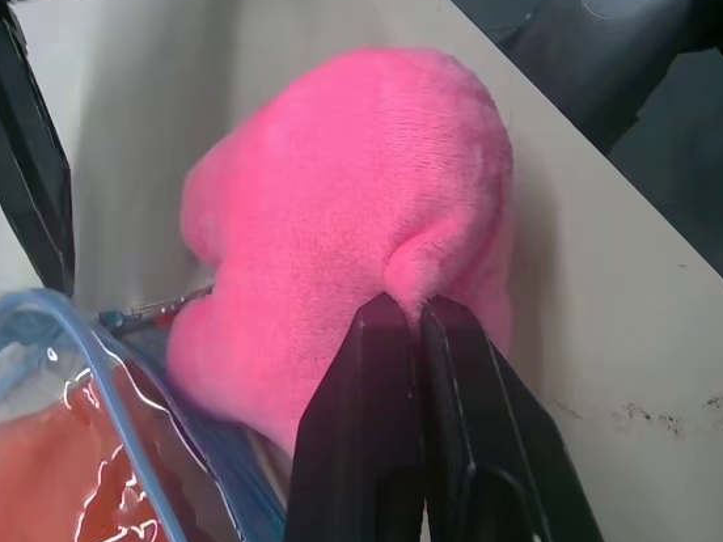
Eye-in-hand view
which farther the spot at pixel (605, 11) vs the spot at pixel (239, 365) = spot at pixel (605, 11)
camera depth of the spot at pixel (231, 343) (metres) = 0.114
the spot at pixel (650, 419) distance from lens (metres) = 0.127
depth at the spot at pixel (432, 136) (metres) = 0.096
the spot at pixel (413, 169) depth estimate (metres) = 0.095
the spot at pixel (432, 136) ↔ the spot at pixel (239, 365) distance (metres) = 0.062
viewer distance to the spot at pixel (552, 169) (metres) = 0.163
